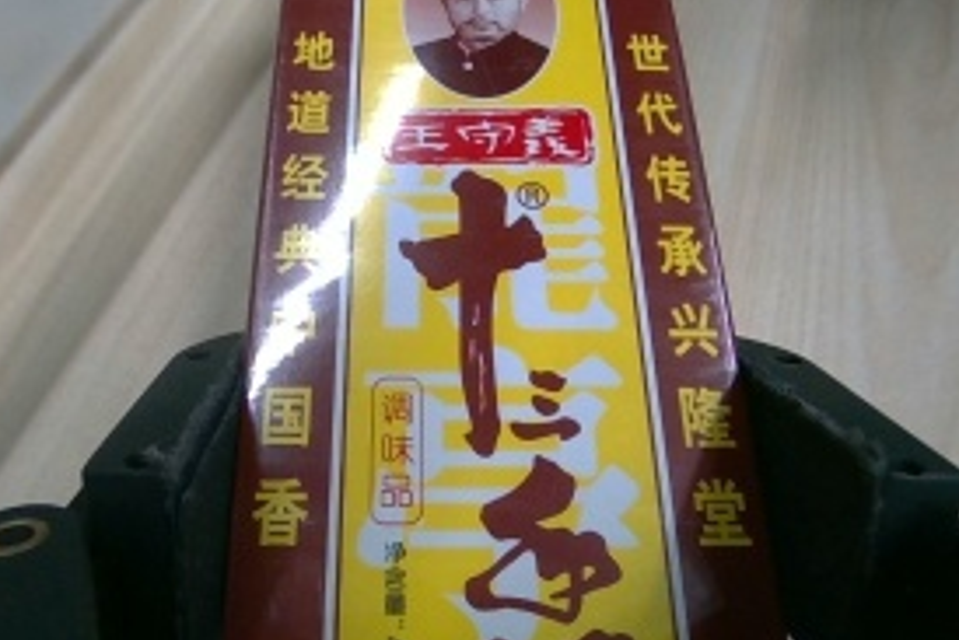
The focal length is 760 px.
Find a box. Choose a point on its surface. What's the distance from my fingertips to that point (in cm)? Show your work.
Where the fingertips would meet: at (481, 390), depth ~ 11.4 cm
Box: at (502, 533), depth ~ 7.1 cm
Ahead = object depth - fingertip depth = 7.1 - 11.4 = -4.3 cm
Right of the fingertips ~ -0.2 cm
Down from the fingertips ~ 1.1 cm
Distance = sqrt(ahead**2 + right**2 + down**2) = sqrt((-4.3)**2 + (-0.2)**2 + 1.1**2) = 4.4 cm
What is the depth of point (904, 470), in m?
0.06
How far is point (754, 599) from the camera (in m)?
0.07
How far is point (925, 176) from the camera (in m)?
0.14
